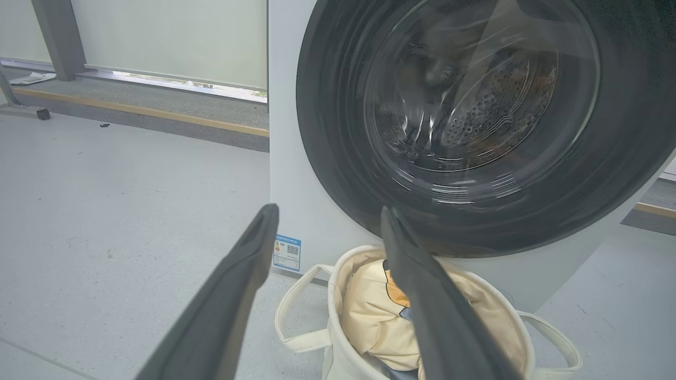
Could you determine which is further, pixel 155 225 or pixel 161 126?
pixel 161 126

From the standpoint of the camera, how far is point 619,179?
1.088ft

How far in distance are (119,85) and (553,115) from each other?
2029 mm

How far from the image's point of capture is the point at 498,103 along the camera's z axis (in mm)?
392

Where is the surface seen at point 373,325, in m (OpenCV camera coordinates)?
(0.058, 0.217, 0.396)

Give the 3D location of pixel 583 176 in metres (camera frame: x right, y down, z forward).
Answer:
(0.348, -0.009, 0.352)

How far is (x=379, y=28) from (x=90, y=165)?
1.240 meters

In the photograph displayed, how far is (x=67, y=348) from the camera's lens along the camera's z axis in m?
0.465

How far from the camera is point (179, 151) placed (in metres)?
1.214

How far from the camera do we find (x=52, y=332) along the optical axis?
48.4cm

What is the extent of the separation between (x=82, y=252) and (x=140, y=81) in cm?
127.5

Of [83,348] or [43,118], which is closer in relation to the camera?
[83,348]

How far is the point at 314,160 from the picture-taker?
1.417 feet

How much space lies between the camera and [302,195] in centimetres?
51.9

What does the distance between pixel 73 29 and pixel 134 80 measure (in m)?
0.425

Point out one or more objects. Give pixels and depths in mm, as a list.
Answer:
- door (459, 127): 423 mm

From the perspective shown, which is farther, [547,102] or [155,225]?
[155,225]

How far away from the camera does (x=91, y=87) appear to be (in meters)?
1.456
